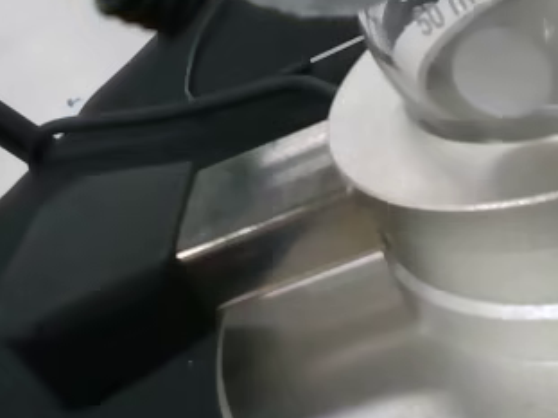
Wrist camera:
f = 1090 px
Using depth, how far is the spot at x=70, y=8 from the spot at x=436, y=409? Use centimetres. about 335.0cm
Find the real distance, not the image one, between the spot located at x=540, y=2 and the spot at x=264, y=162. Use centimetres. about 6.0cm
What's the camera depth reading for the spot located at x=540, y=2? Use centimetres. about 13.1cm
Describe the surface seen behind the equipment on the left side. A dark surface with a pale area beyond
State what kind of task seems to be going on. Handling labware
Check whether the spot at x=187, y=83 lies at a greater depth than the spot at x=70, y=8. no
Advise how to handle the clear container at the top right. Hold it gently and keep it steady, as it may be breakable.
